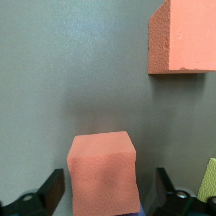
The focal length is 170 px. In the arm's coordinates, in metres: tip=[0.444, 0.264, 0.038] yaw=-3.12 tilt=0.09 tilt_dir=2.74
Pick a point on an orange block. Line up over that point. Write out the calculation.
Orange block: pixel (104, 174)
Going straight down, the gripper lands at: (110, 172)
Gap right in the image ≈ -0.006 m
Gap up in the image ≈ 0.010 m
Image right, in the arm's axes = (cos(yaw), sin(yaw)) = (cos(-3.12), sin(-3.12)) = (-1.000, -0.022)
Image up, in the arm's axes = (-sin(yaw), cos(yaw)) = (0.022, -1.000)
Move = gap right × image right + gap up × image up = -0.006 × (-1.000, -0.022) + 0.010 × (0.022, -1.000) = (0.006, -0.010) m
Target = tip + move = (0.444, 0.264) + (0.006, -0.010) = (0.450, 0.254) m
Length of the move = √(0.006² + (-0.010)²) = 0.012 m
Lined up before the move (within 0.02 m)? 0.012 < 0.02, so yes
